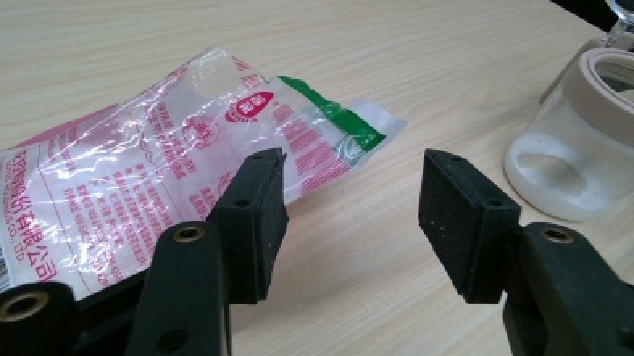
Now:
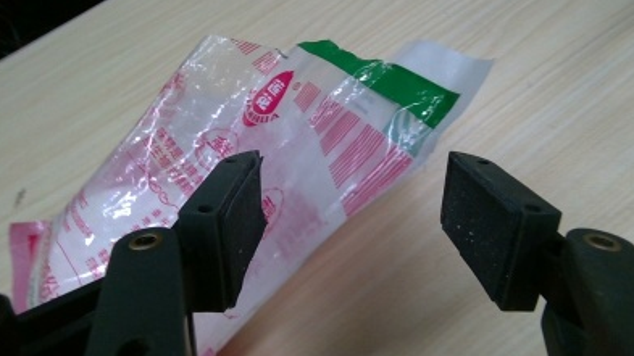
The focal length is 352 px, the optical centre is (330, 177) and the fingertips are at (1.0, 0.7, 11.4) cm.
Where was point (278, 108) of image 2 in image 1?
[258, 115]
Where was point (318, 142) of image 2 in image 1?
[287, 144]
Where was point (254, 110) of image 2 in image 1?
[236, 111]
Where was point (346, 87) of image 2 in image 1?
[312, 114]
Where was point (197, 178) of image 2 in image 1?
[179, 149]
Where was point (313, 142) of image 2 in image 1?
[283, 144]
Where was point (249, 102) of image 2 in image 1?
[232, 104]
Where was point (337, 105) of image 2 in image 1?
[304, 124]
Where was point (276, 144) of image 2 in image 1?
[252, 138]
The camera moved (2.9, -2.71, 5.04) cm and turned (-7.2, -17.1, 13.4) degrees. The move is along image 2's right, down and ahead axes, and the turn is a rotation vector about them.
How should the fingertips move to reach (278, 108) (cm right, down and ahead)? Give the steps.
Same point in image 1: (258, 115)
Lens distortion: small
With the camera's turn undone = (258, 115) rotated by (7.2, 17.1, -13.4) degrees = (345, 77)
Shift in x = 345 - 278 = 67 px
Pixels from centre = 345 - 330 = 15 px
Depth = (focal length * move right - pixels from centre * move ahead) / shift = (352 * 2.9 - 15 * 5.04) / 67 = (1020.8 - 75.6) / 67 = 945.2 / 67 = 14.1 cm
Right of the camera = (x - centre x) * depth / focal length = (278 - 330) * 14.1 / 352 = -2.1 cm
Down from the camera = (y - centre y) * depth / focal length = (108 - 177) * 14.1 / 352 = -2.8 cm
Offset = (right, down, depth) - fingertips = (-2.1, -2.8, 14.1) - (1.0, 0.7, 11.4) = (-3.1, -3.5, 2.7) cm
Between the fingers? no
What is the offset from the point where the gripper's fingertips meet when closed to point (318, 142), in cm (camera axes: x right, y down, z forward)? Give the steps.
Same point in image 1: (287, 144)
Lens distortion: small
With the camera's turn undone = (287, 144) rotated by (7.2, 17.1, -13.4) degrees = (380, 97)
Shift in x = 380 - 318 = 62 px
Pixels from centre = 380 - 330 = 50 px
Depth = (focal length * move right - pixels from centre * move ahead) / shift = (352 * 2.9 - 50 * 5.04) / 62 = (1020.8 - 252) / 62 = 768.8 / 62 = 12.4 cm
Right of the camera = (x - centre x) * depth / focal length = (318 - 330) * 12.4 / 352 = -0.4 cm
Down from the camera = (y - centre y) * depth / focal length = (142 - 177) * 12.4 / 352 = -1.2 cm
Offset = (right, down, depth) - fingertips = (-0.4, -1.2, 12.4) - (1.0, 0.7, 11.4) = (-1.4, -1.9, 1.0) cm
Between the fingers? no
